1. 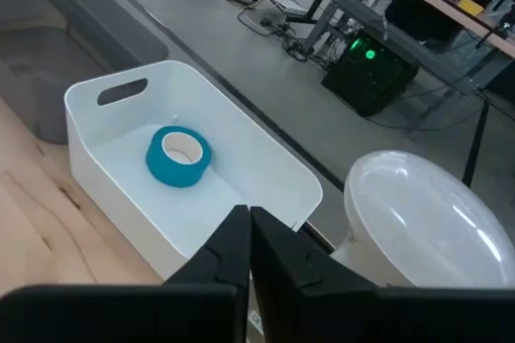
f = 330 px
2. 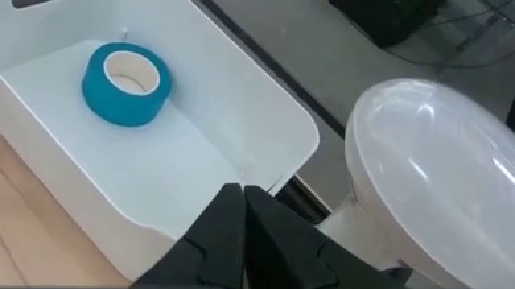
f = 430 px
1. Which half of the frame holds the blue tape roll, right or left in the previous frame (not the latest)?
left
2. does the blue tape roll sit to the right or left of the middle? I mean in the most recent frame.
left
